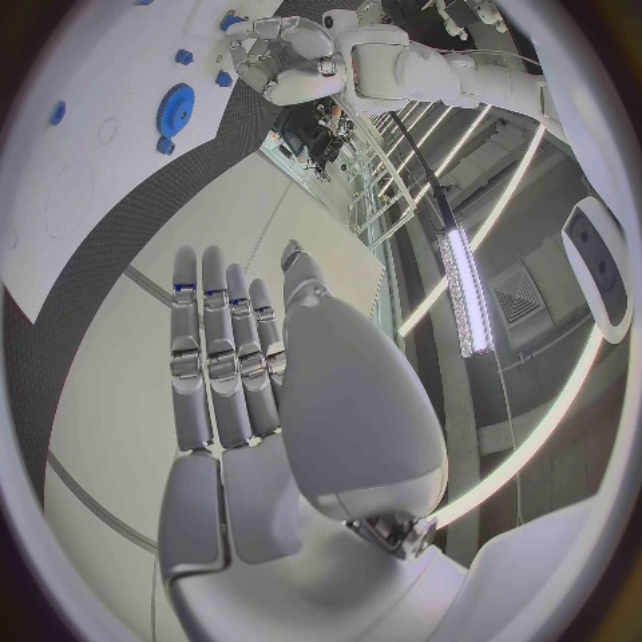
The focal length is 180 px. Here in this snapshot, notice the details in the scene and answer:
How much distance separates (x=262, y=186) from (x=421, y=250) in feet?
7.94

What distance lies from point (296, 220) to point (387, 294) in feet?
6.06

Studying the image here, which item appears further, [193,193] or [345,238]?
[345,238]

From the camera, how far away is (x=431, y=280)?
7.097ft

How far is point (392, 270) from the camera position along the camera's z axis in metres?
2.61

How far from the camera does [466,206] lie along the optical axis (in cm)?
236.0

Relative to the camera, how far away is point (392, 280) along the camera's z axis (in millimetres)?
2565

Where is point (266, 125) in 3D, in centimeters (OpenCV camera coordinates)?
(-16.2, -53.0, 46.3)

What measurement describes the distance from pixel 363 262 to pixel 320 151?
1124 millimetres

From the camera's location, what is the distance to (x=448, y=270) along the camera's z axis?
1.749 ft

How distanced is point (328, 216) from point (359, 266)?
1.271 ft

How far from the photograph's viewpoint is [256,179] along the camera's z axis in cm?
104.0

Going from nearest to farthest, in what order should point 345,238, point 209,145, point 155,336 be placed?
point 209,145
point 155,336
point 345,238

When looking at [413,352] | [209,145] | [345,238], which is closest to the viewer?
[209,145]

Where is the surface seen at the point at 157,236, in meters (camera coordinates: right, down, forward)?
(-0.968, -0.417, 0.814)

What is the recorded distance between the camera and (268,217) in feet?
3.62

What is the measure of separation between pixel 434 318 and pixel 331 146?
6.808 feet

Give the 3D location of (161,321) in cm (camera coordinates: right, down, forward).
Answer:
(-80.3, 0.3, 74.6)

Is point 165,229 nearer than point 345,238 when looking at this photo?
Yes

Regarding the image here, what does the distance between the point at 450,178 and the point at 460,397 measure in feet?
10.85

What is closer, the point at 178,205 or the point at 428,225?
the point at 178,205

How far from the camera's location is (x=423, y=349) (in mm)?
2071

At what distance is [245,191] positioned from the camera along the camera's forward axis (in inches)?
40.39
